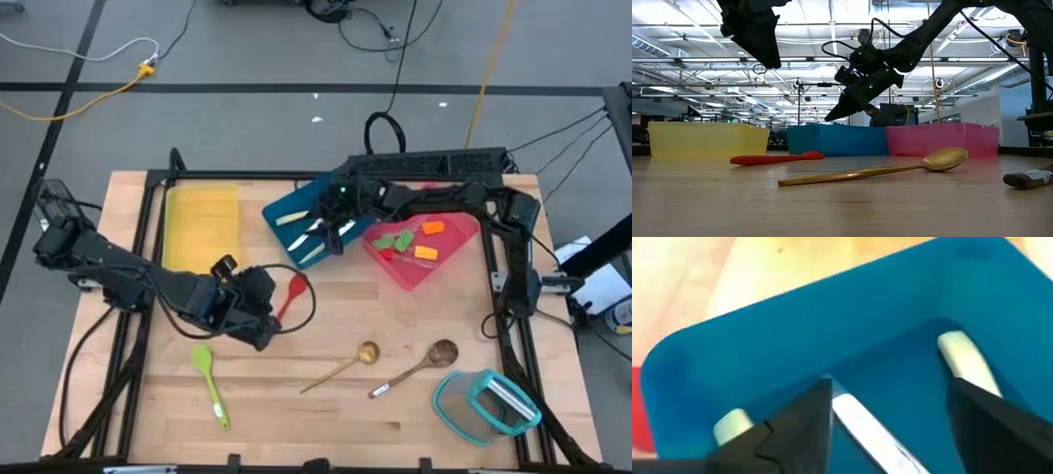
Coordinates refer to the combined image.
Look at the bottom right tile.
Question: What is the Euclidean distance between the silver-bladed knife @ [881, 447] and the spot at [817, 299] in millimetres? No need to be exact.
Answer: around 85 mm

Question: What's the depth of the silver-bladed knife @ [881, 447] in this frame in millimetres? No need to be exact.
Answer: around 182 mm

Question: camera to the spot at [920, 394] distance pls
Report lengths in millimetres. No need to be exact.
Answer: around 203 mm

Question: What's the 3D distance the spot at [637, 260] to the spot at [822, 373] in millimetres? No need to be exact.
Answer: around 165 mm

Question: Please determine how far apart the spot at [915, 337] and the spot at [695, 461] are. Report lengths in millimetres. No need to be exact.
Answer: around 195 mm

